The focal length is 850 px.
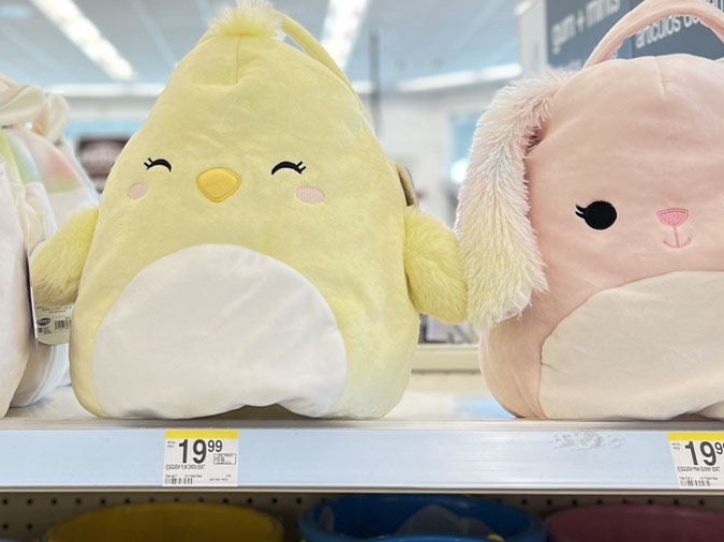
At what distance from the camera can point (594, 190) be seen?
660 millimetres

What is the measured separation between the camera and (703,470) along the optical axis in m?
0.62

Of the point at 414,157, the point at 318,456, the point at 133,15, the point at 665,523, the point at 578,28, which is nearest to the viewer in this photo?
the point at 318,456

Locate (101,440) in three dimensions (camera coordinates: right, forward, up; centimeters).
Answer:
(-18, 58, -12)

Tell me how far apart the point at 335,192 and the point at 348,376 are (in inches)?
5.5

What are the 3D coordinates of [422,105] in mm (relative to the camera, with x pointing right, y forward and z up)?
(719, 10446, 2024)

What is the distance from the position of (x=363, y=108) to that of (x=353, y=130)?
0.04m

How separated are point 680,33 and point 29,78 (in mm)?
7855

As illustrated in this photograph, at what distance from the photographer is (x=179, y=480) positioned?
57 cm

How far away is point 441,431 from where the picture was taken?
60 centimetres

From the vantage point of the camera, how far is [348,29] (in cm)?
694

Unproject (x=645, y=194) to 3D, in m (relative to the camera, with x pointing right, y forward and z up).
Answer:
(0.21, 0.65, 0.06)

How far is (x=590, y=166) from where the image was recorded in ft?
2.17

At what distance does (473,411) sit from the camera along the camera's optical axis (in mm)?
839

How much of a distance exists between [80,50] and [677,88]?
7220 millimetres

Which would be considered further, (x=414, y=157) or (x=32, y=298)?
(x=414, y=157)

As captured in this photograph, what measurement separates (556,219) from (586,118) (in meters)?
0.08

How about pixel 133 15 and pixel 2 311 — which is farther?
pixel 133 15

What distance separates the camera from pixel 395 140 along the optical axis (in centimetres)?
1049

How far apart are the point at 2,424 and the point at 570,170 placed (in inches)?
18.2

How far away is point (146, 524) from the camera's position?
90 cm

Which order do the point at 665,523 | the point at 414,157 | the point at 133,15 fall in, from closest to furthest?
the point at 665,523
the point at 133,15
the point at 414,157
